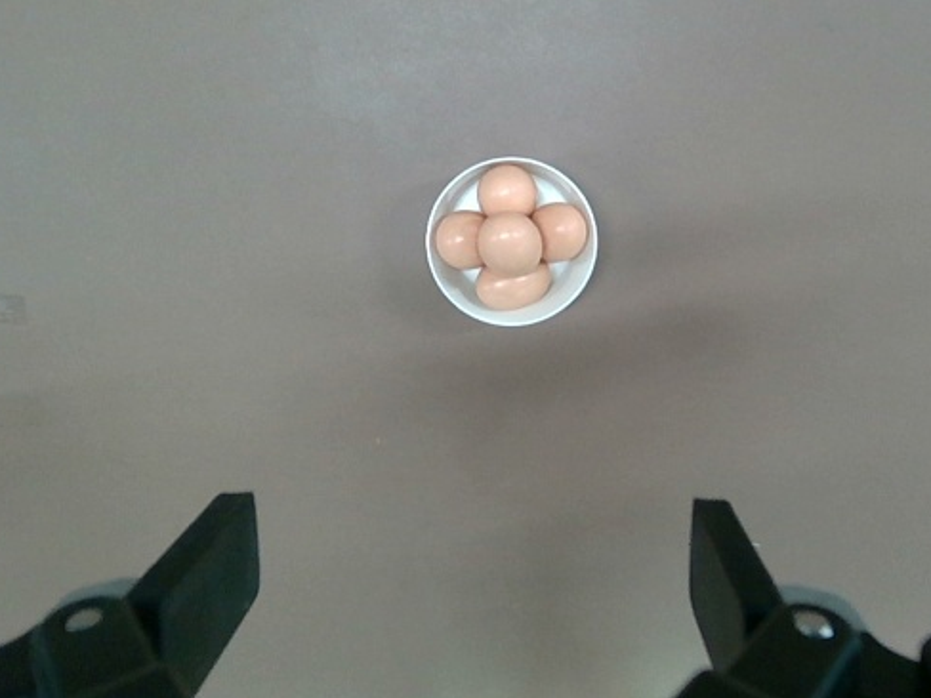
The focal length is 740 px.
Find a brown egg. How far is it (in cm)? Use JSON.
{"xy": [559, 222], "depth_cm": 51.2}
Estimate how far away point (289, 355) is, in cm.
57.2
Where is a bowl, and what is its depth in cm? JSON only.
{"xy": [569, 275], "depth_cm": 53.1}
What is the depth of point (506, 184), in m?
0.505
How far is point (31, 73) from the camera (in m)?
0.538
